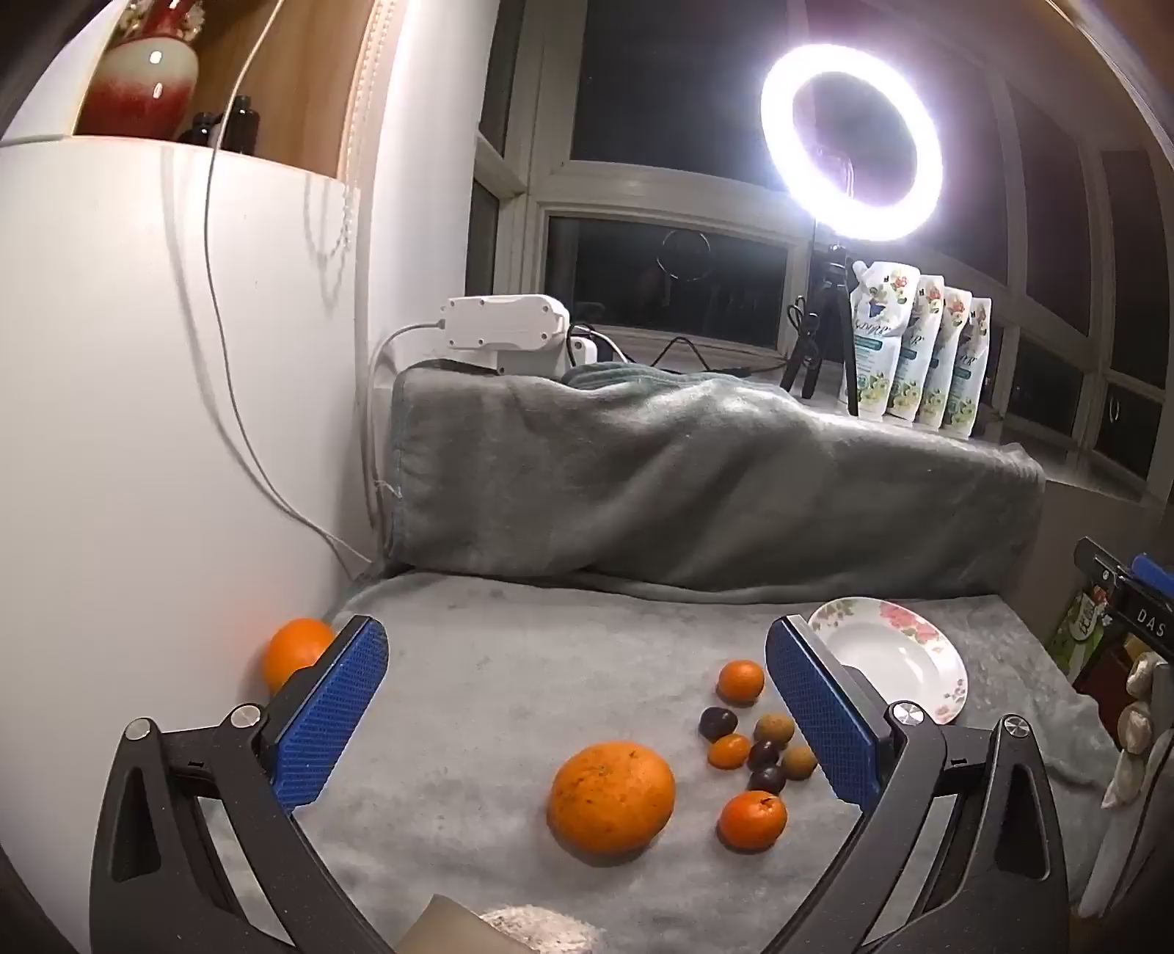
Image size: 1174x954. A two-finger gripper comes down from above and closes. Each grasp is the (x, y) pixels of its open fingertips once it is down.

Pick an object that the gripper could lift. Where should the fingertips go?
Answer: [[710, 799], [785, 851]]

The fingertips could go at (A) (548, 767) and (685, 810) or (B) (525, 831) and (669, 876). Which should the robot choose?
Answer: A

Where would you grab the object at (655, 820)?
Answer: [[537, 783], [685, 818]]

